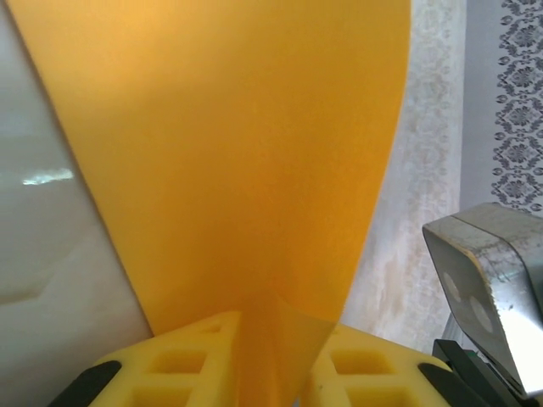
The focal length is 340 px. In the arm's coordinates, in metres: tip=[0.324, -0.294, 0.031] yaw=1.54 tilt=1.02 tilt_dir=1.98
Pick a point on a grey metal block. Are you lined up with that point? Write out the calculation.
Grey metal block: at (489, 288)
Where the gripper would land if lowered vertically: (229, 315)
Gap right in the image ≈ 0.014 m
Gap up in the image ≈ 0.017 m
Image right, in the arm's axes = (cos(yaw), sin(yaw)) = (cos(1.54), sin(1.54)) = (0.031, 1.000)
Image up, in the arm's axes = (-sin(yaw), cos(yaw)) = (-1.000, 0.031)
Move = gap right · image right + gap up · image up = 0.014 · (0.031, 1.000) + 0.017 · (-1.000, 0.031) = (-0.017, 0.015) m
Target = tip + move = (0.324, -0.294) + (-0.017, 0.015) = (0.307, -0.279) m
Distance to move = √((-0.017)² + 0.015²) = 0.023 m
Lined up (within 0.02 m)? 0.023 ≥ 0.02, so no
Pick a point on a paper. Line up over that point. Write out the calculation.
Paper: at (229, 144)
Where the gripper would land if lowered vertically: (229, 315)
Gap right in the image ≈ 0.000 m
Gap up in the image ≈ 0.052 m
Image right, in the arm's axes = (cos(yaw), sin(yaw)) = (cos(1.54), sin(1.54)) = (0.031, 1.000)
Image up, in the arm's axes = (-sin(yaw), cos(yaw)) = (-1.000, 0.031)
Move = gap right · image right + gap up · image up = 0.000 · (0.031, 1.000) + 0.052 · (-1.000, 0.031) = (-0.052, 0.002) m
Target = tip + move = (0.324, -0.294) + (-0.052, 0.002) = (0.272, -0.292) m
Distance to move = √((-0.052)² + 0.002²) = 0.052 m
Lined up before the move (within 0.02 m)? 0.052 ≥ 0.02, so no
